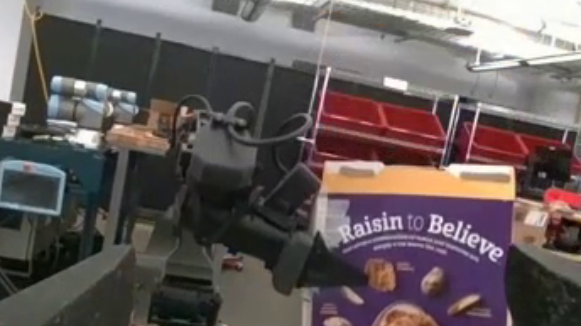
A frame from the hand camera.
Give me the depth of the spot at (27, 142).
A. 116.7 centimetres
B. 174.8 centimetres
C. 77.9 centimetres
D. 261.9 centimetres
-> D
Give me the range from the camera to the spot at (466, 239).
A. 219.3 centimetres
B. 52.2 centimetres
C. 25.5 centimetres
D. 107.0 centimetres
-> B
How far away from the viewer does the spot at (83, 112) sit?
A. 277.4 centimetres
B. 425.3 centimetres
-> A
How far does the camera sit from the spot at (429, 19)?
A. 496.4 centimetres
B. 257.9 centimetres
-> A
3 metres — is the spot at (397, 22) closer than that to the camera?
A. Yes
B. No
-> B
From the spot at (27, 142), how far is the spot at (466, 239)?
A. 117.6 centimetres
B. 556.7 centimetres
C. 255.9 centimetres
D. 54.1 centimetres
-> C
